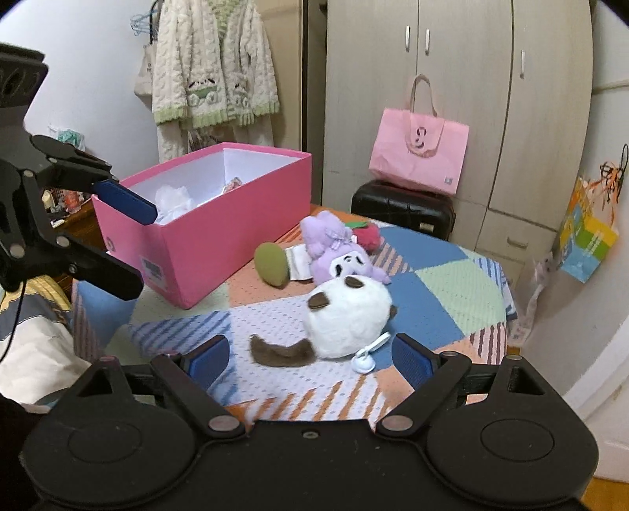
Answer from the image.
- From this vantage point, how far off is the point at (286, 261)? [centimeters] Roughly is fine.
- The point at (286, 261) sits about 35 cm away.
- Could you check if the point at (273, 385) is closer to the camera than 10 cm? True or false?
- False.
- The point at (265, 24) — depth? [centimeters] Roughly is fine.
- Looks like 98 cm.
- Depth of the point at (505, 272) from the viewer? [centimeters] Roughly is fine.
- 108 cm.
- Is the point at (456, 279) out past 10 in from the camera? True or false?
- True.
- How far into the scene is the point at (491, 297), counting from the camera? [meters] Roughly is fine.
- About 0.35 m.
